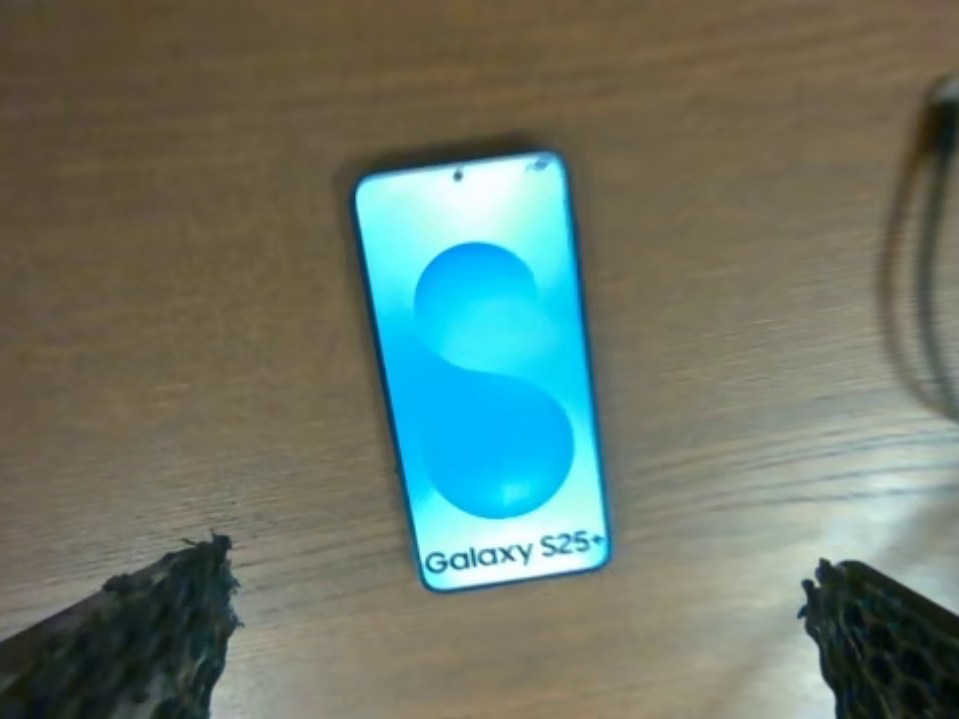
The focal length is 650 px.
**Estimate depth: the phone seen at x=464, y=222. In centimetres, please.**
23 centimetres from the camera.

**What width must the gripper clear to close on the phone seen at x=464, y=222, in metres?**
Close to 0.08 metres.

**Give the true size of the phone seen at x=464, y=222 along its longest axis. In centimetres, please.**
Approximately 16 centimetres.

